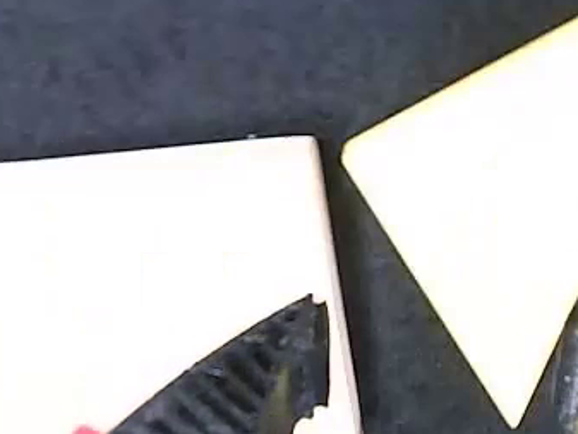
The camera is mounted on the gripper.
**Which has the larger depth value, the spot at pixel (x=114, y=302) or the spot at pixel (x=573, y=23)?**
the spot at pixel (x=114, y=302)

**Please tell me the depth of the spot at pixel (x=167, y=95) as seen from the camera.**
5.6 in

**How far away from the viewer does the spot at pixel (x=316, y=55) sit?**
5.3 in

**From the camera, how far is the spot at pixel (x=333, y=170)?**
5.7 in

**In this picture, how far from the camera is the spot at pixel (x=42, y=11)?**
5.5 in

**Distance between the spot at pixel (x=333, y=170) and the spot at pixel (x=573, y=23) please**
1.9 in

